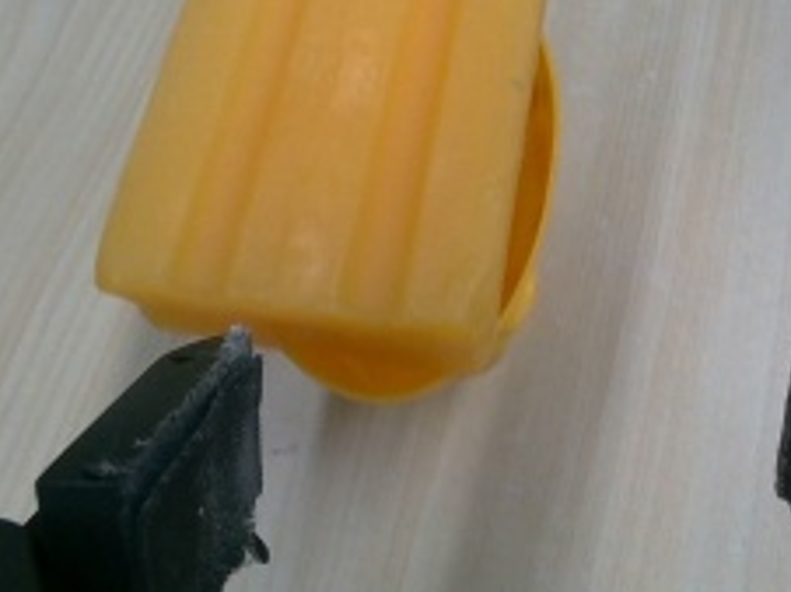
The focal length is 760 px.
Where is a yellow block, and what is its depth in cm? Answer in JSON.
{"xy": [327, 211], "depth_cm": 13.2}
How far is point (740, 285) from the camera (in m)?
0.21
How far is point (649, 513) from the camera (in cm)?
19.4
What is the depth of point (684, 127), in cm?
23.2
